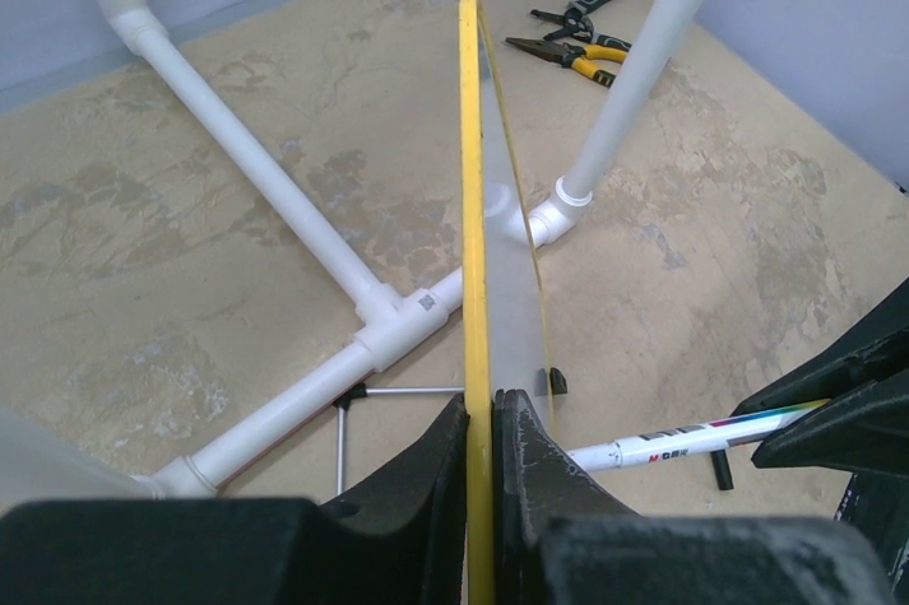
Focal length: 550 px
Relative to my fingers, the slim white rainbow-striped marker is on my right.
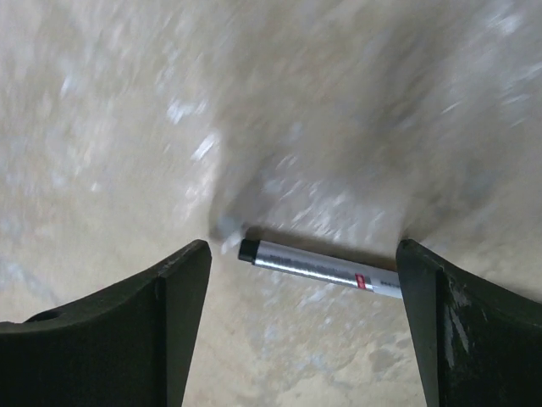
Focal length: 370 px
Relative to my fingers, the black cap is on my left.
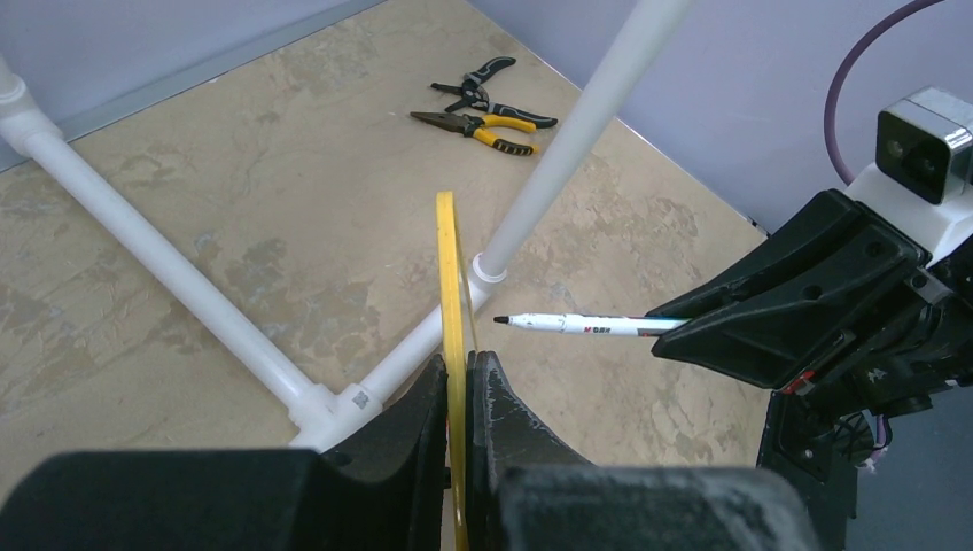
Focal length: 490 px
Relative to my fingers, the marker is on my right.
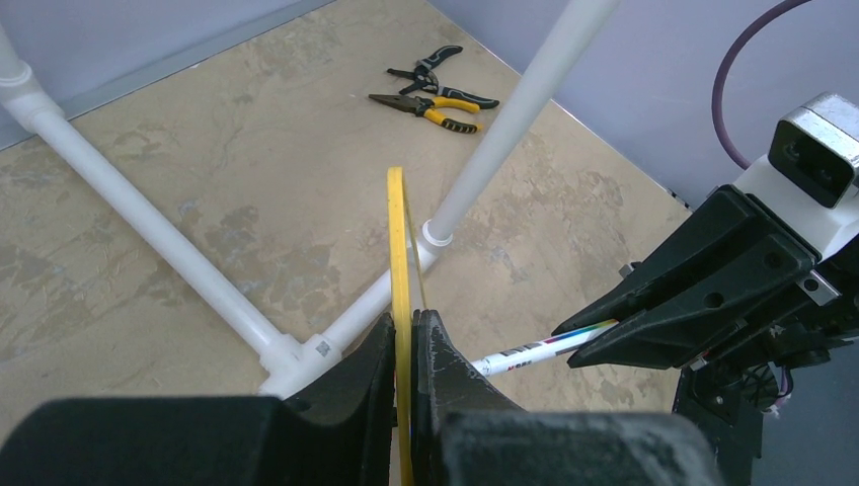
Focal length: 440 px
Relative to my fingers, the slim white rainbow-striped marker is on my right.
